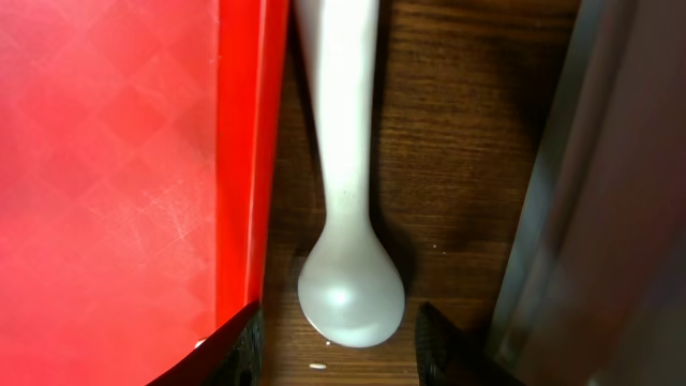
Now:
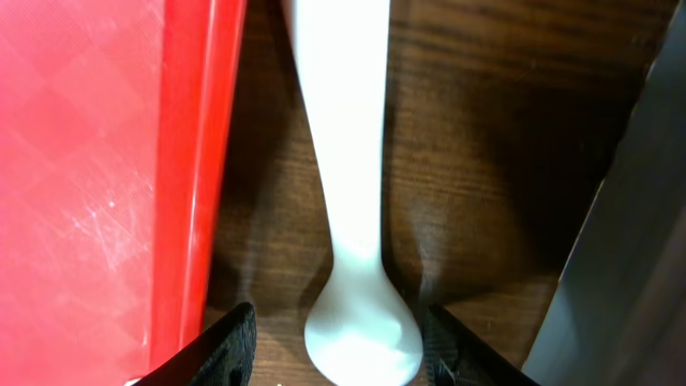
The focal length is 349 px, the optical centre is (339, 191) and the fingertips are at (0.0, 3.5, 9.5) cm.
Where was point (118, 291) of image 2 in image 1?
[187, 258]
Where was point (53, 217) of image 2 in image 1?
[134, 195]
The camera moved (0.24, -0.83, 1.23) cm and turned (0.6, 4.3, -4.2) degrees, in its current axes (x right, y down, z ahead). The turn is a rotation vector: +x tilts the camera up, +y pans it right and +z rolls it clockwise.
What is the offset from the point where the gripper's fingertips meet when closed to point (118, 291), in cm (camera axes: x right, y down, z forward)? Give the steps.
Match in image 1: (187, 258)
Lens distortion: small
With the camera's turn undone = (187, 258) rotated by (-0.6, -4.3, 4.2) degrees = (150, 252)
Disparity in y = 252 - 291 = -39 px
Pixels from centre = 252 - 191 = 61 px
Depth = (focal length * move down - pixels from centre * move ahead) / disparity = (349 * (-0.83) - 61 * 1.23) / (-39) = (-289.67 - 75.03) / (-39) = -364.7 / (-39) = 9.4 cm
Right of the camera = (x - centre x) * depth / focal length = (118 - 339) * 9.4 / 349 = -6.0 cm
Down from the camera = (y - centre y) * depth / focal length = (291 - 191) * 9.4 / 349 = 2.7 cm
Offset = (right, down, depth) - fingertips = (-6.0, 2.7, 9.4) - (0.0, 3.5, 9.5) = (-6.0, -0.8, -0.1) cm
If I closed now, would that point be between the fingertips? no
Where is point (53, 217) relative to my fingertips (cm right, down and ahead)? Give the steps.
Match in image 1: (134, 195)
Lens distortion: small
With the camera's turn undone = (134, 195) rotated by (-0.6, -4.3, 4.2) degrees = (97, 182)
Disparity in x = 97 - 53 = 44 px
Pixels from centre = 97 - 339 = -242 px
Depth = (focal length * move right - pixels from centre * move ahead) / disparity = (349 * 0.24 - (-242) * 1.23) / 44 = (83.76 - (-297.66)) / 44 = 381.42 / 44 = 8.7 cm
Right of the camera = (x - centre x) * depth / focal length = (53 - 339) * 8.7 / 349 = -7.1 cm
Down from the camera = (y - centre y) * depth / focal length = (217 - 191) * 8.7 / 349 = 0.6 cm
Offset = (right, down, depth) - fingertips = (-7.1, 0.6, 8.7) - (0.0, 3.5, 9.5) = (-7.1, -2.9, -0.8) cm
If I closed now, would that point be between the fingertips? no
